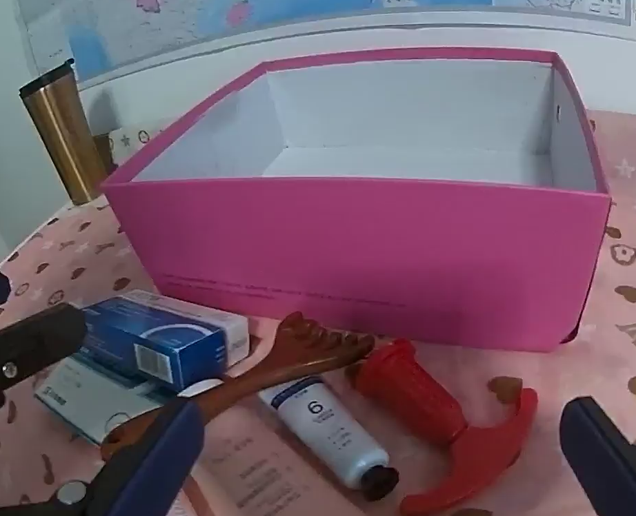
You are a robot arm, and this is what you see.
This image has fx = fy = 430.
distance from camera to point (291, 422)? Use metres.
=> 0.20 metres
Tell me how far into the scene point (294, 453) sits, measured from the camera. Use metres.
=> 0.18 metres
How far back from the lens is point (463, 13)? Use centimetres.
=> 33 centimetres
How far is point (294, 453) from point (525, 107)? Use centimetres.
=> 34 centimetres
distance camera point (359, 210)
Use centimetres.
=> 19 centimetres
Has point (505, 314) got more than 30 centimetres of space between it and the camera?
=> no
